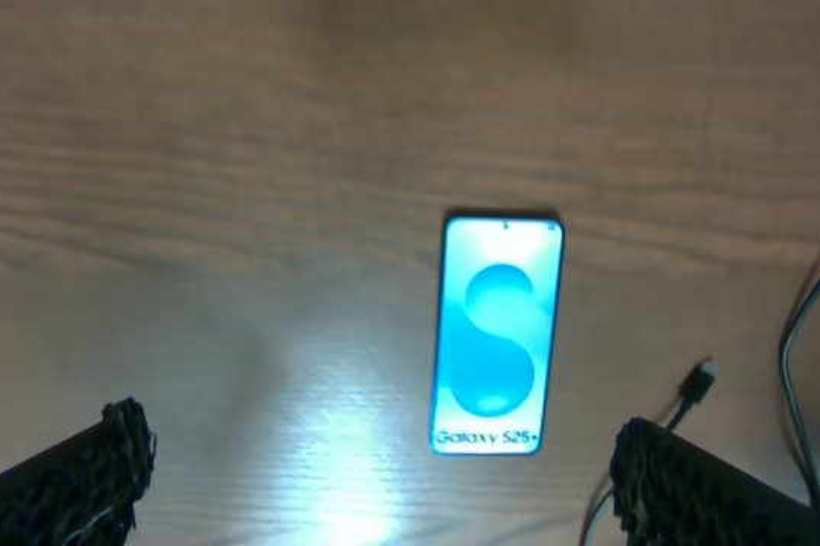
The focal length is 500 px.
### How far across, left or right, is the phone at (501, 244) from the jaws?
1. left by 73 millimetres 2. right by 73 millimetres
2

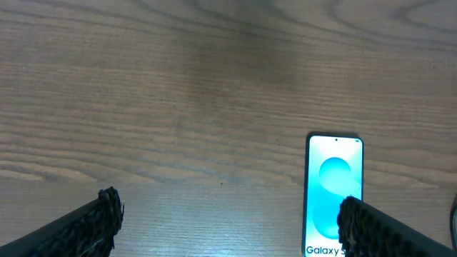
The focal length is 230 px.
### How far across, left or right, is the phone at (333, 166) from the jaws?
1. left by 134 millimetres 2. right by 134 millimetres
2

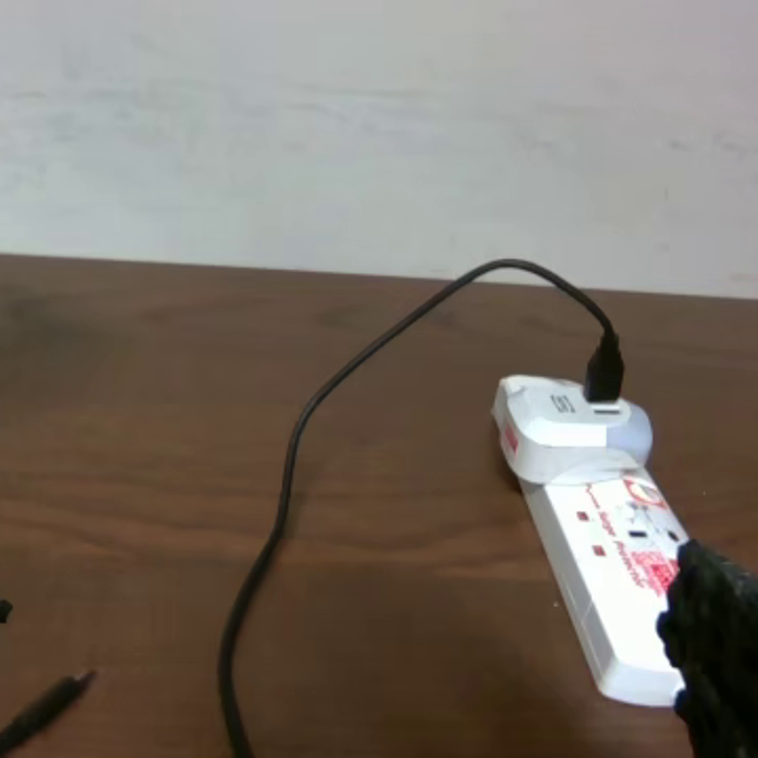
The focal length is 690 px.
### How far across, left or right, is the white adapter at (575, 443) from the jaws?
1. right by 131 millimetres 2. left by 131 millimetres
1

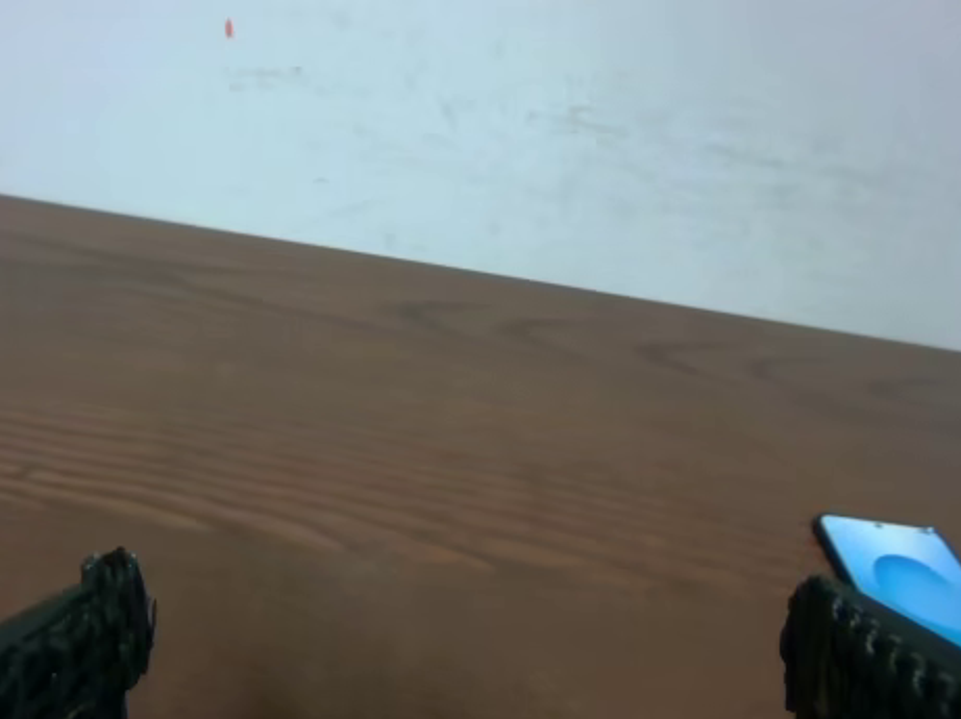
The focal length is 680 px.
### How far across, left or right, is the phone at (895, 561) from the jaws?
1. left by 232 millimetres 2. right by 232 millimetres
2

